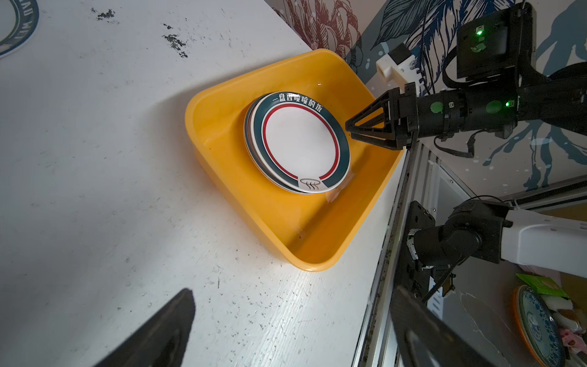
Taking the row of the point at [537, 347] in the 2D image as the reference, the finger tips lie above it.
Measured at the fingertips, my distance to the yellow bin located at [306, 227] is 9.0 in.
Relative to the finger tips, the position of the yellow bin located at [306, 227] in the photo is higher.
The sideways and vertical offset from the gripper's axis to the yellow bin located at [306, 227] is 1.0 in right and 4.7 in down.
